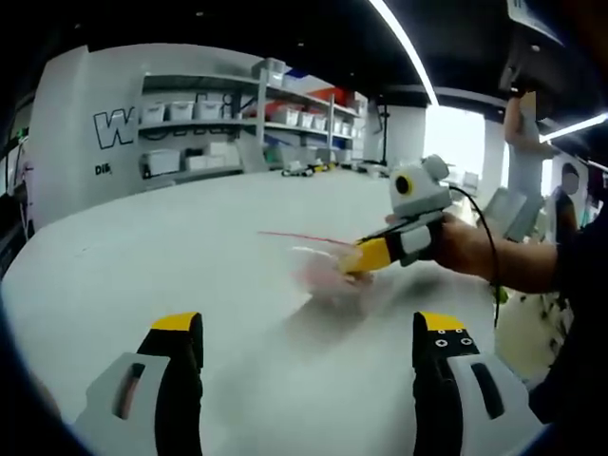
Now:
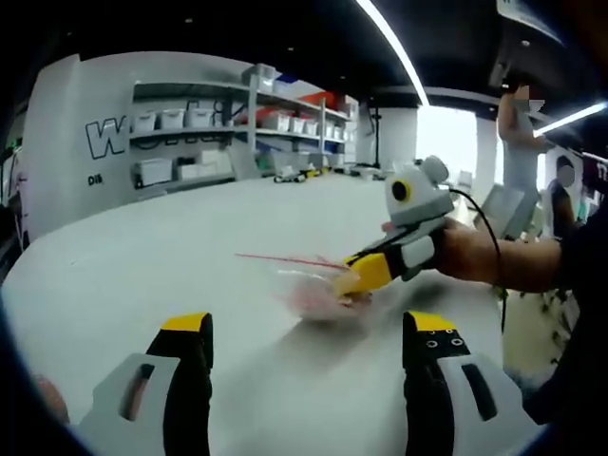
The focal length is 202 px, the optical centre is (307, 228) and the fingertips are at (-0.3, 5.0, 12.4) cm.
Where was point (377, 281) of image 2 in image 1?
[378, 264]
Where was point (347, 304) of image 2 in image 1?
[350, 281]
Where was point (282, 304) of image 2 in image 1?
[292, 280]
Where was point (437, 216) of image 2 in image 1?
[435, 209]
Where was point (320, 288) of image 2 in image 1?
[327, 265]
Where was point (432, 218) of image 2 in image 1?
[431, 212]
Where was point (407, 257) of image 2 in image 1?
[405, 244]
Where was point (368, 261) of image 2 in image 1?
[370, 245]
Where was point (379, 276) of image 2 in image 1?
[380, 259]
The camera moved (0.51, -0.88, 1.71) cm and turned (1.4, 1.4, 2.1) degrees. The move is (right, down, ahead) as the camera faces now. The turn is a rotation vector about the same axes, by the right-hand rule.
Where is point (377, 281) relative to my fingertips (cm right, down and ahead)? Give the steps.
In image 1: (378, 264)
Lens distortion: too large to triangulate
Depth by eye ≈ 15.8 cm
Right of the camera ≈ 5.9 cm
Down from the camera ≈ 4.4 cm
Offset = (right, down, depth) - fingertips = (5.9, 4.4, 15.8) - (-0.3, 5.0, 12.4) = (6.2, -0.6, 3.4) cm
Between the fingers? no
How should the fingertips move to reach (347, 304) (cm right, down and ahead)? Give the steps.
In image 1: (350, 281)
Lens distortion: too large to triangulate
Depth by eye ≈ 15.1 cm
Right of the camera ≈ 3.1 cm
Down from the camera ≈ 6.0 cm
Offset = (right, down, depth) - fingertips = (3.1, 6.0, 15.1) - (-0.3, 5.0, 12.4) = (3.4, 1.0, 2.7) cm
Between the fingers? no
